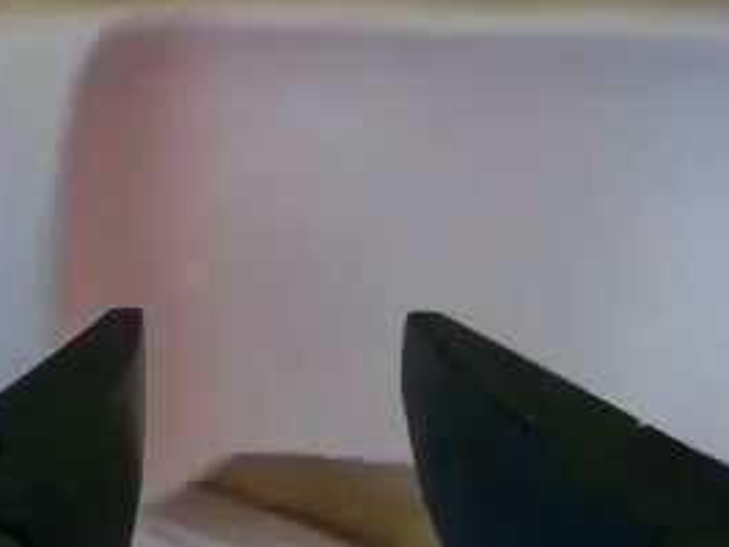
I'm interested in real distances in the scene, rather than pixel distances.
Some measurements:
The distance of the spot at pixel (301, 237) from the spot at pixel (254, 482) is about 7 cm.
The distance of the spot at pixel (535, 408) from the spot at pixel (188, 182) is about 15 cm.
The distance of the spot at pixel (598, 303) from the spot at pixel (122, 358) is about 14 cm.
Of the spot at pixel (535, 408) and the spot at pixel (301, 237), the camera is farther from the spot at pixel (301, 237).
